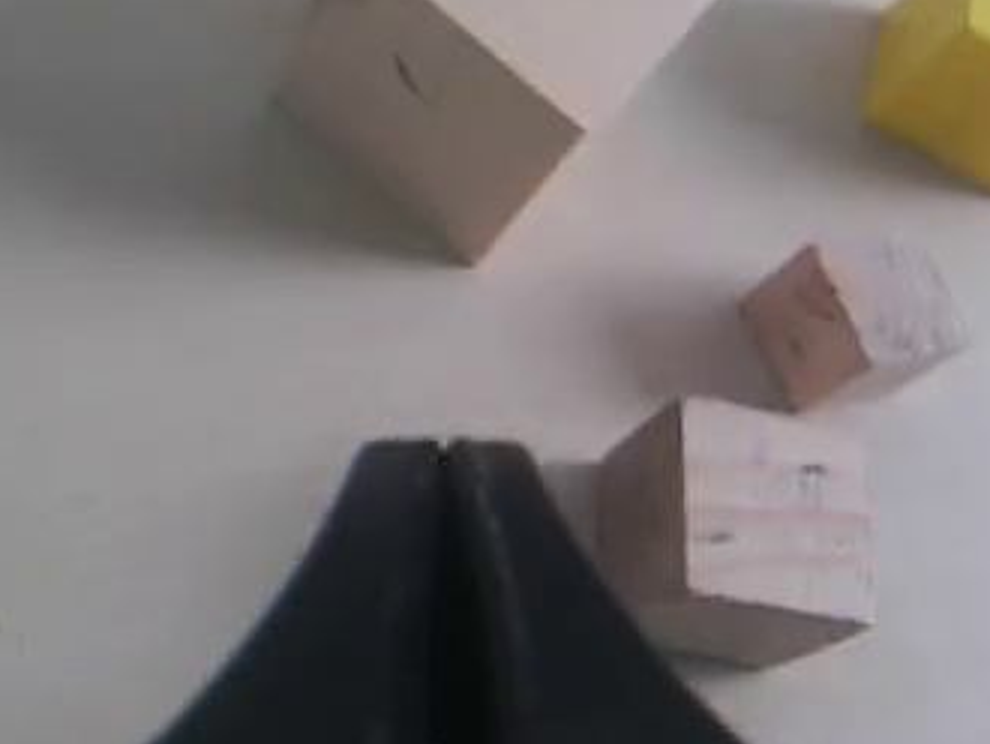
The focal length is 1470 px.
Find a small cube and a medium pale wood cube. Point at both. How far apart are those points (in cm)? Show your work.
Small cube: pixel (850, 316), depth ≈ 39.7 cm
Medium pale wood cube: pixel (496, 7), depth ≈ 37.1 cm
Gap across the image ≈ 12.5 cm
Depth gap = 39.7 − 37.1 = 2.6 cm
Total distance = √(gap across the image² + depth gap²) = √(12.5² + 2.6²) = 12.8 cm
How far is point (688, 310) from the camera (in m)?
0.437
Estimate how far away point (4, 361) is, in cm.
36.1
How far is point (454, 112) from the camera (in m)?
0.382
